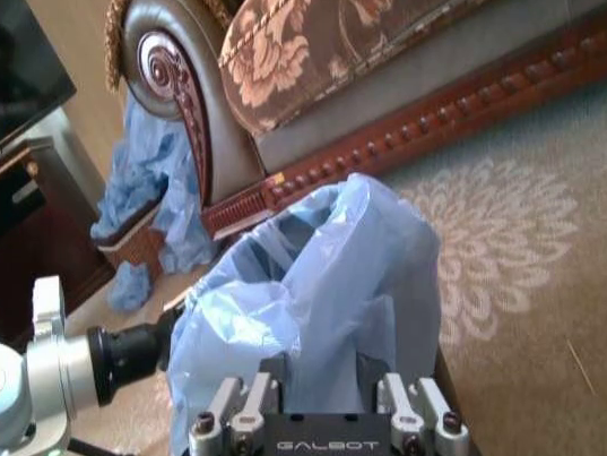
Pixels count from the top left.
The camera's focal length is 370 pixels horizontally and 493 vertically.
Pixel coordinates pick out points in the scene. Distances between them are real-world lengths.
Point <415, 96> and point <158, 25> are 0.624 m apart.
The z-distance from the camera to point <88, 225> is 2.056 m.
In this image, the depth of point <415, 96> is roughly 0.770 m.
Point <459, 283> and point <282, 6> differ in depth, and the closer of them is point <459, 283>.
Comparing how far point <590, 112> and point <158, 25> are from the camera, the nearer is point <590, 112>.
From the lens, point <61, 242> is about 1.923 m away.
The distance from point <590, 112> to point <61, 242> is 2.211 m.
